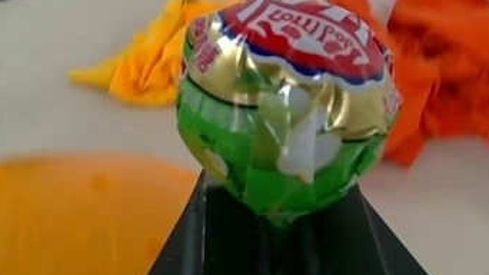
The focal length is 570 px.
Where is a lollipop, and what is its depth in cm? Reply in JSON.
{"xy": [290, 100], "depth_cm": 6.2}
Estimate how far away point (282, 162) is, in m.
0.064
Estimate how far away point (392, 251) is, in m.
0.066
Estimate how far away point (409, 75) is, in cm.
44.5
